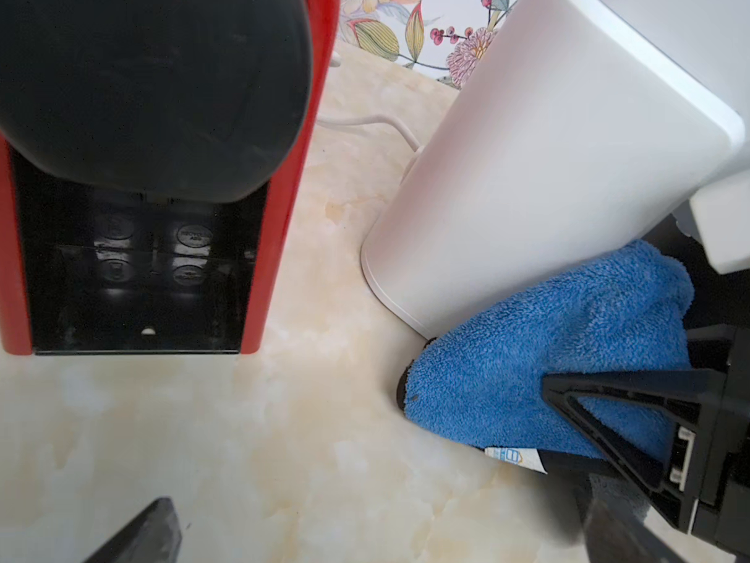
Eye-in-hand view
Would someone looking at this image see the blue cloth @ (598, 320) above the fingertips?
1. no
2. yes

2. yes

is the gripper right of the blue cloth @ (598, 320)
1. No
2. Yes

1. No

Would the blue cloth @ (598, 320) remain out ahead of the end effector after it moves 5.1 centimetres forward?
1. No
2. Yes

2. Yes

